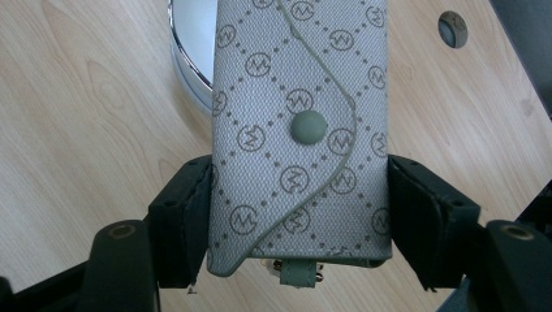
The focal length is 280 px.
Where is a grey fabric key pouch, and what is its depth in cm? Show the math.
Position in the image: (300, 198)
Edges: (214, 138), (386, 138)
Size in the image = 386 - 214 = 172 px
Physical size ≈ 5.2 cm
Depth = focal length × physical size / size in the image = 280 × 5.2 / 172 = 8.5 cm
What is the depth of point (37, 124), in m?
0.214
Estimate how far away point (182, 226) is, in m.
0.066
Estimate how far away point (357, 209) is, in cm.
8.2
